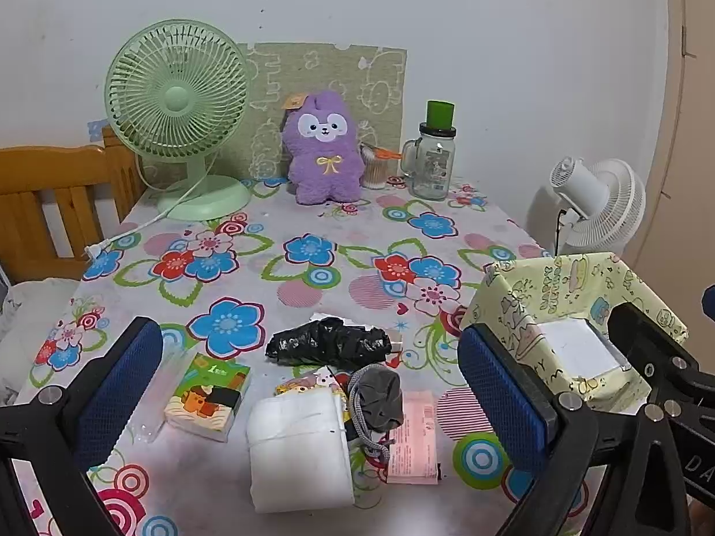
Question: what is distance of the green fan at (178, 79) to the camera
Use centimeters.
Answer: 43.9 centimeters.

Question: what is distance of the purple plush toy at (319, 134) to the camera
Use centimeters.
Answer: 63.1 centimeters.

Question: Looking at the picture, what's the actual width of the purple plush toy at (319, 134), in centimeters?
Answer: 12.3 centimeters.

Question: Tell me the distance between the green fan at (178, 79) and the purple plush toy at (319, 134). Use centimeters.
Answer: 27.9 centimeters.

